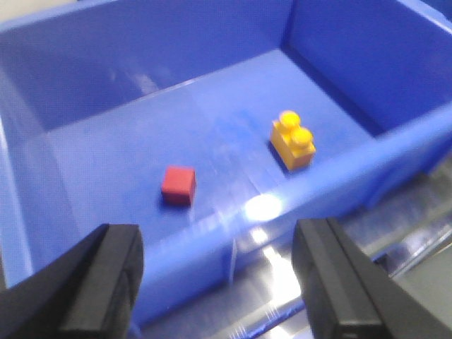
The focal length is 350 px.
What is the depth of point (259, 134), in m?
0.504
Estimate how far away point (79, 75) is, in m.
0.473
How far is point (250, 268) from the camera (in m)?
0.375
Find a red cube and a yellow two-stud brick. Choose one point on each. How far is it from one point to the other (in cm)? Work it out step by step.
Red cube: pixel (178, 185), depth ≈ 40.7 cm
Yellow two-stud brick: pixel (292, 142), depth ≈ 43.4 cm
Offset in the image plane ≈ 14.8 cm
Depth offset = 43.4 - 40.7 = 2.7 cm
Straight-line distance = √(offset in the image plane² + depth offset²) = √(14.8² + 2.7²) = 15.0 cm
